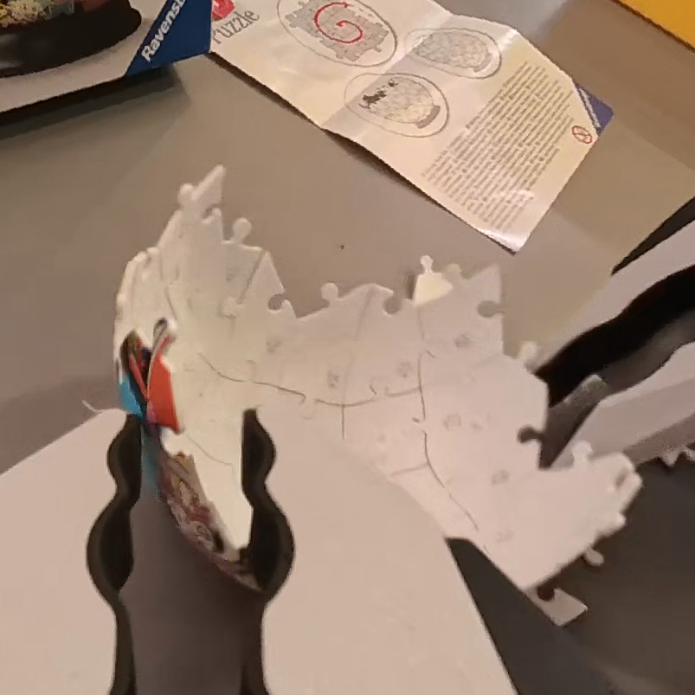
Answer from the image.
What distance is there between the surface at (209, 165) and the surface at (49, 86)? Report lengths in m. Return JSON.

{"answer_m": 0.069}

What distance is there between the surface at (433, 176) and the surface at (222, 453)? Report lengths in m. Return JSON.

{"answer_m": 0.217}

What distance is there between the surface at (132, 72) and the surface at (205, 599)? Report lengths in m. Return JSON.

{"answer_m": 0.219}

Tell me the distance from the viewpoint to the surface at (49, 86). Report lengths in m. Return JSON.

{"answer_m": 0.270}

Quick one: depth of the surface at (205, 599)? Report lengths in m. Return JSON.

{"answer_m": 0.188}

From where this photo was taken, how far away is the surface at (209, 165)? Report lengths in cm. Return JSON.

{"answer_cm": 30.4}

